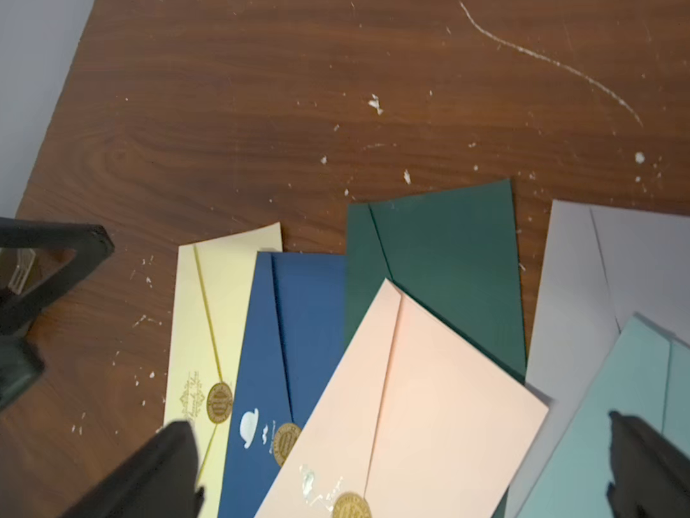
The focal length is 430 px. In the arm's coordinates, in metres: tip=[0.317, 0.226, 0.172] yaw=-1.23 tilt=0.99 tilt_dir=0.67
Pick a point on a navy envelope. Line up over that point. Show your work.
Navy envelope: pixel (295, 316)
Going straight down, the gripper lands at: (519, 430)
Error right in the image ≈ -0.149 m
Error up in the image ≈ 0.065 m
Image right, in the arm's axes = (cos(yaw), sin(yaw)) = (cos(-1.23), sin(-1.23)) = (0.334, -0.942)
Image up, in the arm's axes = (-sin(yaw), cos(yaw)) = (0.942, 0.334)
Move = error right · image right + error up · image up = -0.149 · (0.334, -0.942) + 0.065 · (0.942, 0.334) = (0.011, 0.162) m
New position = tip + move = (0.317, 0.226) + (0.011, 0.162) = (0.328, 0.388) m
Distance to move = √(0.011² + 0.162²) = 0.162 m
Lined up already (within 0.02 m)? 0.162 ≥ 0.02, so no
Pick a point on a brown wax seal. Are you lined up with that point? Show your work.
Brown wax seal: pixel (350, 513)
Going straight down, the gripper lands at: (519, 430)
Error right in the image ≈ -0.099 m
Error up in the image ≈ -0.041 m
Image right, in the arm's axes = (cos(yaw), sin(yaw)) = (cos(-1.23), sin(-1.23)) = (0.334, -0.942)
Image up, in the arm's axes = (-sin(yaw), cos(yaw)) = (0.942, 0.334)
Move = error right · image right + error up · image up = -0.099 · (0.334, -0.942) + (-0.041) · (0.942, 0.334) = (-0.072, 0.080) m
New position = tip + move = (0.317, 0.226) + (-0.072, 0.080) = (0.245, 0.306) m
Distance to move = √((-0.072)² + 0.080²) = 0.108 m
Lined up (within 0.02 m)? 0.108 ≥ 0.02, so no
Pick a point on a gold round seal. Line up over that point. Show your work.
Gold round seal: pixel (287, 436)
Going straight down, the gripper lands at: (519, 430)
Error right in the image ≈ -0.149 m
Error up in the image ≈ -0.005 m
Image right, in the arm's axes = (cos(yaw), sin(yaw)) = (cos(-1.23), sin(-1.23)) = (0.334, -0.942)
Image up, in the arm's axes = (-sin(yaw), cos(yaw)) = (0.942, 0.334)
Move = error right · image right + error up · image up = -0.149 · (0.334, -0.942) + (-0.005) · (0.942, 0.334) = (-0.054, 0.139) m
New position = tip + move = (0.317, 0.226) + (-0.054, 0.139) = (0.263, 0.365) m
Distance to move = √((-0.054)² + 0.139²) = 0.149 m
Lined up already (within 0.02 m)? 0.149 ≥ 0.02, so no
